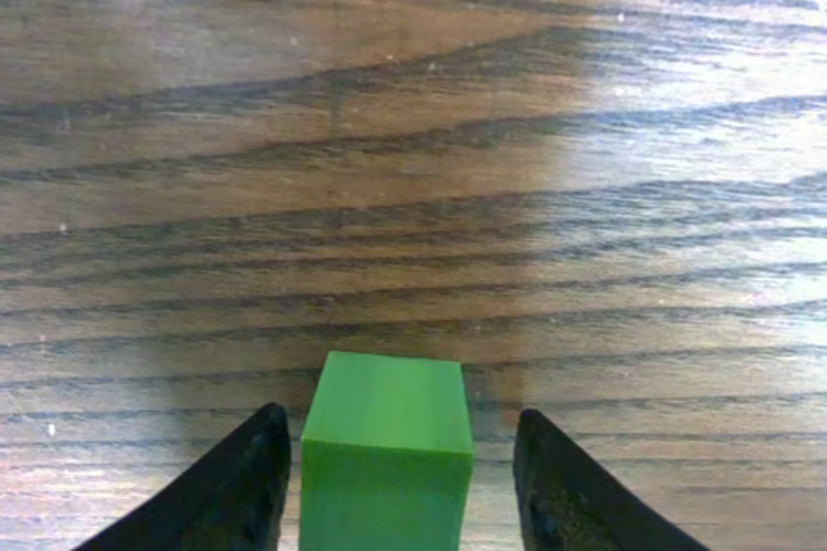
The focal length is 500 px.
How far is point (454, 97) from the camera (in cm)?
8.2
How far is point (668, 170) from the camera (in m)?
0.085
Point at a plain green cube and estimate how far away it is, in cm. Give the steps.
Location: (388, 452)
Opposite edges: (302, 450), (471, 455)
Apparent size = sqrt((471 - 302)**2 + (455 - 450)**2) = 169 px
True size ~ 2.5 cm
Depth = focal length * true size / apparent size = 500 * 2.5 / 169 = 7.4 cm
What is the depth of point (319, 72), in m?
0.081
